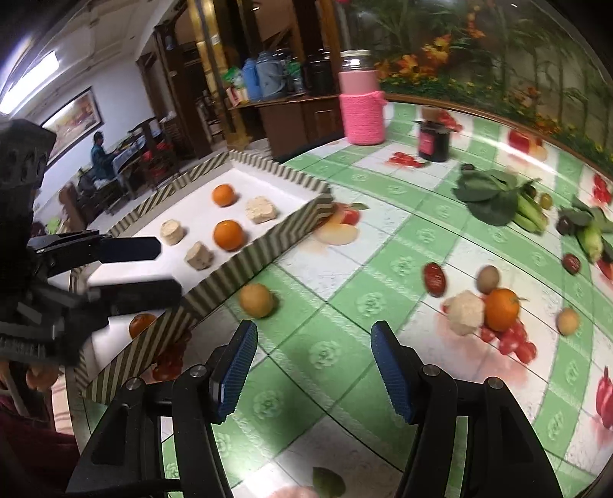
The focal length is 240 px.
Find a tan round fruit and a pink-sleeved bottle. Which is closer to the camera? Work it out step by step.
Tan round fruit: at (257, 300), depth ~ 16.9 cm
Pink-sleeved bottle: at (361, 100), depth ~ 32.3 cm
Comparison: 16.9 < 32.3
Closer to the camera: tan round fruit
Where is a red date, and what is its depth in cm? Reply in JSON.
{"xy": [434, 279], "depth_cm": 16.3}
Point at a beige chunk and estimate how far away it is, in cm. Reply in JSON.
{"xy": [464, 312], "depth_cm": 13.6}
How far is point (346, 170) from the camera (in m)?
0.329
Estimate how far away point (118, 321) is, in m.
0.189
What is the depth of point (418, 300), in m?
0.168
